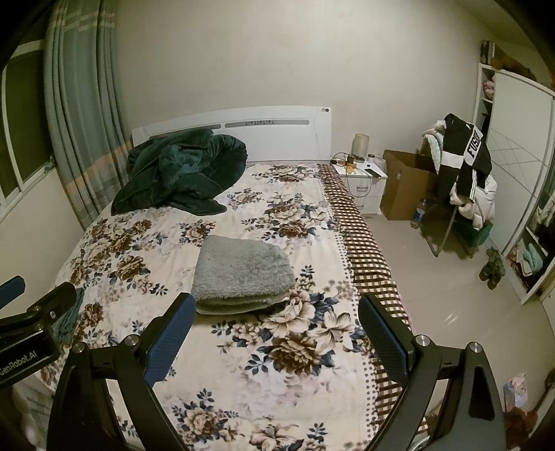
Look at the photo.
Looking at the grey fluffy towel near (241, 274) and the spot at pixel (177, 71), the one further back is the spot at pixel (177, 71).
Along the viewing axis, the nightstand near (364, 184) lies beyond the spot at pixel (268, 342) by 95.1 cm.
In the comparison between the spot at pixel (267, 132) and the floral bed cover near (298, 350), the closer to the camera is the floral bed cover near (298, 350).
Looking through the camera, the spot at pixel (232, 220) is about 107.9 cm away.
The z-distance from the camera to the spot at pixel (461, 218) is 124.3 cm.
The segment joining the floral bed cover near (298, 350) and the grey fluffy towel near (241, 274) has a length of 30.0 cm.
